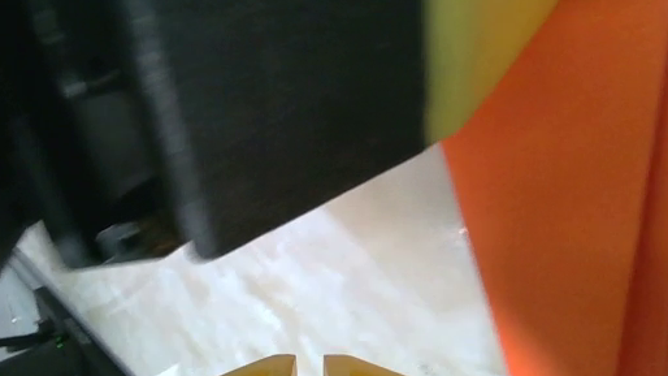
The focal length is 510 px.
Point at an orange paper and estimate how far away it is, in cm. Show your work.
Pixel: (551, 159)
Edges: (448, 160), (643, 192)
Size in pixels = sqrt((643 - 448)^2 + (192 - 160)^2) = 198 px
Physical size ≈ 3.6 cm
Depth = focal length * physical size / size in pixels = 510 * 3.6 / 198 = 9.3 cm
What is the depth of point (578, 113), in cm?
8.7
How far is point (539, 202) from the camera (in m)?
0.096
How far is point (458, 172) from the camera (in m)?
0.108
